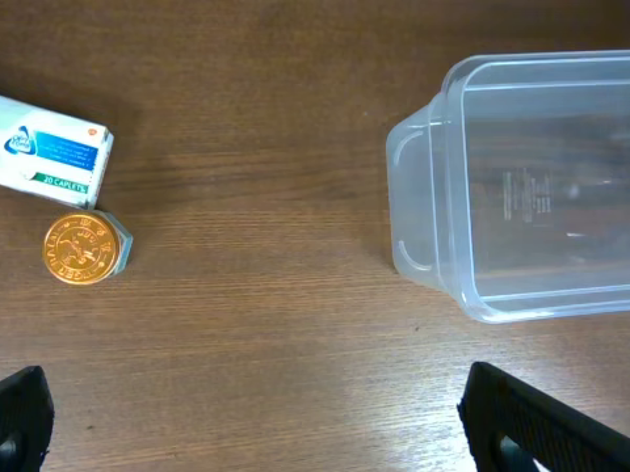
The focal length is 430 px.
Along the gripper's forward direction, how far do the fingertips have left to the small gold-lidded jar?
129 mm.
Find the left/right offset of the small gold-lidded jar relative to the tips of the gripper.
Left by 93 mm.
